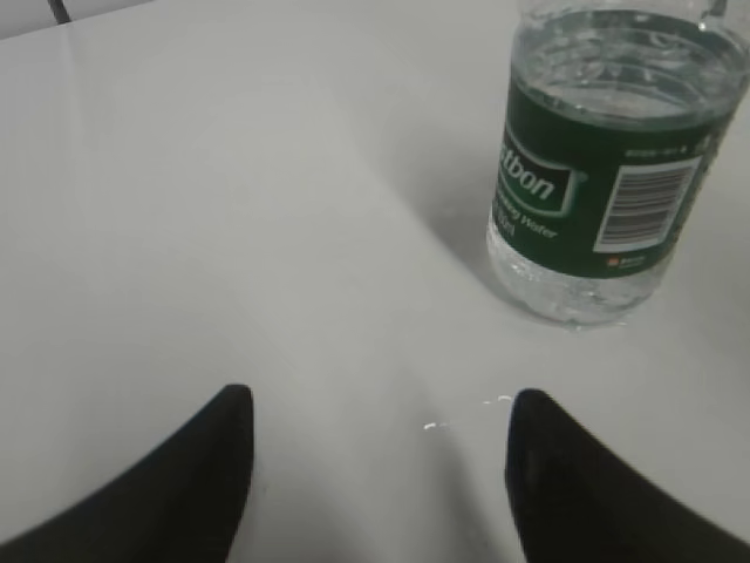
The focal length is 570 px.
> Before grasping the bottle at (x=598, y=175), what lateral and vertical alignment move is needed?
right: 5.2 cm / up: 4.2 cm
> If the hand keeps moving straight where it points, how far until the fingertips are level with the bottle at (x=598, y=175)?
4.0 cm
